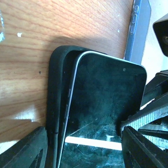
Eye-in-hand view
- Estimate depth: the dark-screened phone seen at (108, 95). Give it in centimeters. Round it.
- About 12 cm
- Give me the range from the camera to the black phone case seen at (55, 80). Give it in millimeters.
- About 89 mm
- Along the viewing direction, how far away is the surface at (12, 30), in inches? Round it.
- About 3 in
